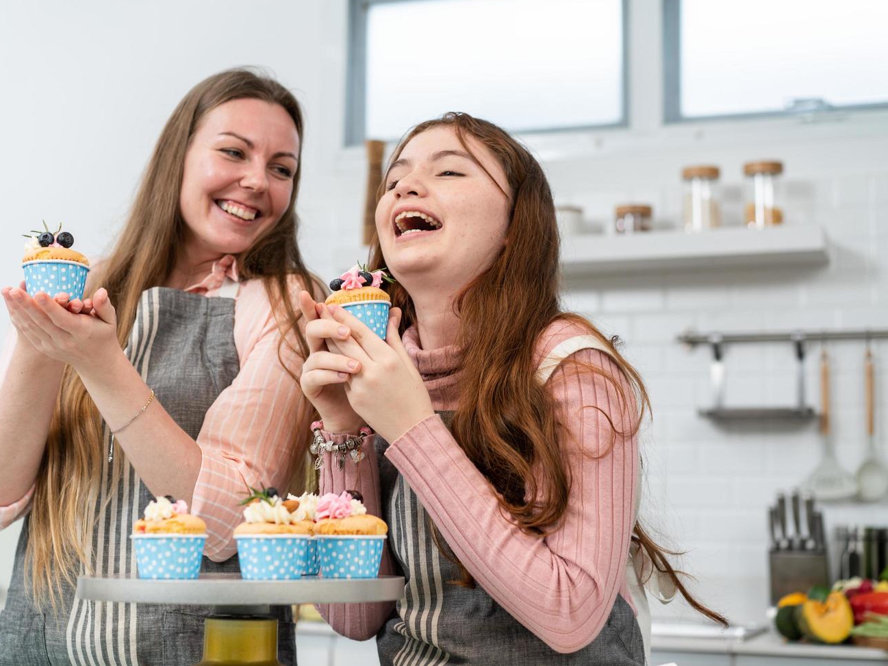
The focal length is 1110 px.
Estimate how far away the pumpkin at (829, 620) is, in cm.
310.2
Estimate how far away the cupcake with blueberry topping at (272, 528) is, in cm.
131.4
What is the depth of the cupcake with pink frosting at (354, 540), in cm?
137.4
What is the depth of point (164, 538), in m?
1.32
